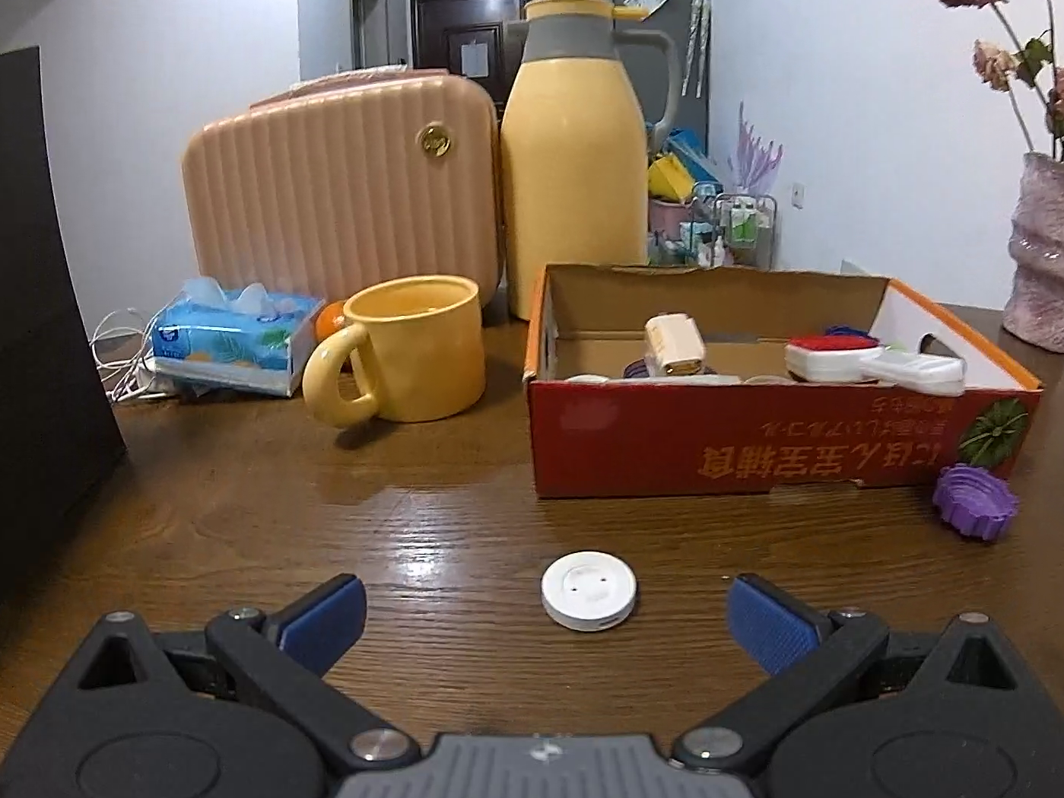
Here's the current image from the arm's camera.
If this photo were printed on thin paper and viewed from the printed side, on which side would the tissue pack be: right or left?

left

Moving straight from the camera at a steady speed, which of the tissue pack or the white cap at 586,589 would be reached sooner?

the white cap

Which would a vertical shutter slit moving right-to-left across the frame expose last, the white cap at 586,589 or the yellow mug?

the yellow mug

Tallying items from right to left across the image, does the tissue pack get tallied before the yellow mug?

no

